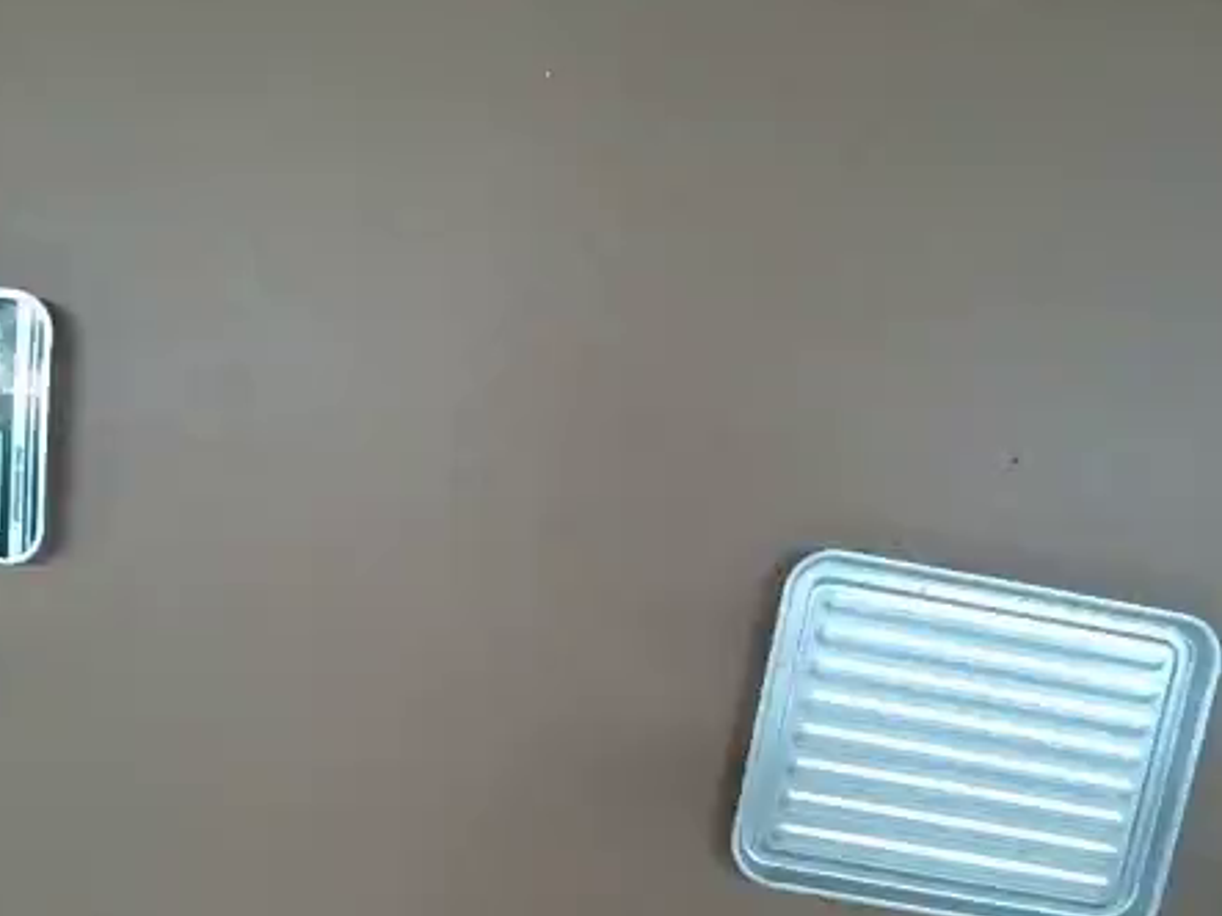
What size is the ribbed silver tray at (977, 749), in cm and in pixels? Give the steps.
Real size ≈ 25.7 cm
Edge pixels: (759, 709), (1187, 790)
Size in pixels = sqrt((1187 - 759)^2 + (790 - 709)^2) = 436 px
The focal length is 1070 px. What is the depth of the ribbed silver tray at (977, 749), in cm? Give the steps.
Distance = focal length * real size / size in pixels = 1070 * 25.7 / 436 = 63.1 cm
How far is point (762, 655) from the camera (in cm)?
61.8
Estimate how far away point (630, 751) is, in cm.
62.4
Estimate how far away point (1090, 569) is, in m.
0.61
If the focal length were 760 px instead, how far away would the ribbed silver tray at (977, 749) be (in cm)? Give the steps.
Distance = focal length * real size / size in pixels = 760 * 25.7 / 436 = 44.8 cm
